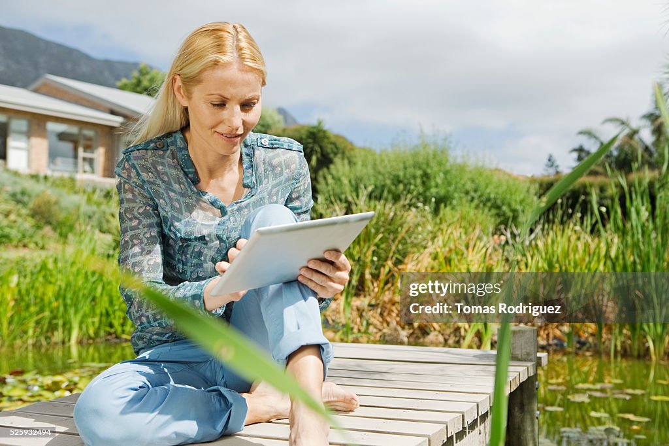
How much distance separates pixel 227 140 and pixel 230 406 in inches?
27.7

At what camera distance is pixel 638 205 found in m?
4.10

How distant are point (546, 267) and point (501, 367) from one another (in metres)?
4.69

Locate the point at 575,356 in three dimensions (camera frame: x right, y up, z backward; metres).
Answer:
(1.71, -0.95, -4.48)

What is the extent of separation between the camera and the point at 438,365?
2.75m

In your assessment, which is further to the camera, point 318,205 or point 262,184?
point 318,205

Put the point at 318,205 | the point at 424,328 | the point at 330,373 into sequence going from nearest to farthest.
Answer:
1. the point at 330,373
2. the point at 424,328
3. the point at 318,205

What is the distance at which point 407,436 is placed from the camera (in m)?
1.60

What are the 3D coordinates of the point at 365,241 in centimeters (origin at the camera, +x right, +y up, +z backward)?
(27, -16, -550)

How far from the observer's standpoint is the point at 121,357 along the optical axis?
4191 millimetres

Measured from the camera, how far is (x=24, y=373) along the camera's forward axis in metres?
3.59

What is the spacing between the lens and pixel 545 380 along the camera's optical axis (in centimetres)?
376

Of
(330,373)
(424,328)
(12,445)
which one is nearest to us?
(12,445)

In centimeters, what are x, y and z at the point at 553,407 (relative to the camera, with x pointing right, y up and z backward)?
(110, -93, -317)

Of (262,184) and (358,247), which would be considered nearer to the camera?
(262,184)

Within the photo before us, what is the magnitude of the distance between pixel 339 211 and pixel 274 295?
4.52 m

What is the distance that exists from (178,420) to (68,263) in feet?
12.2

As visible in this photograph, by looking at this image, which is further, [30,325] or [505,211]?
[505,211]

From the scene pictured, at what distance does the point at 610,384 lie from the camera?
3539 millimetres

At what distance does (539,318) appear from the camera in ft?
16.5

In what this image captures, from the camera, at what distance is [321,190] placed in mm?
8844

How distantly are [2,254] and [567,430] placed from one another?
26.1ft

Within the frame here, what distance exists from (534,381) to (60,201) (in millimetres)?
12075
